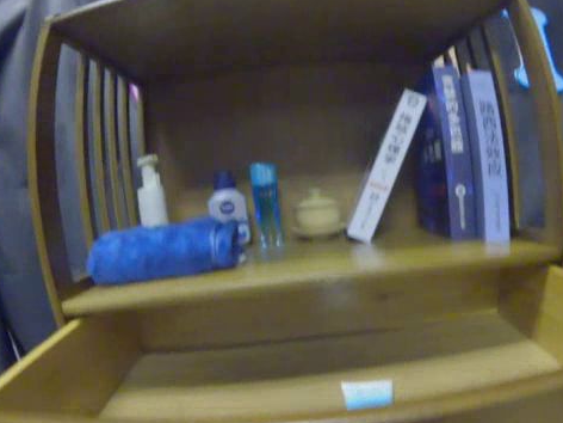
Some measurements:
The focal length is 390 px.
In camera coordinates, the countertop @ 328,273 has a depth of 34.6 cm.
Relative to the camera, the leaning white book @ 387,165 sits at a depth of 51.5 cm.
In this image, the depth of the white pump bottle @ 150,192 is roughly 59.1 cm.
The camera sees the small white bottle @ 227,203 at a depth of 61.4 cm.
From the viewpoint of this photo, the rolled blue towel @ 161,250 is 40.1 cm away.
The depth of the spot at 164,353 is 46.0 cm.
From the viewpoint of this photo, the beige pot @ 317,214 is 58.0 cm away.
The camera depth at the spot at 350,275 is 33.8 cm.
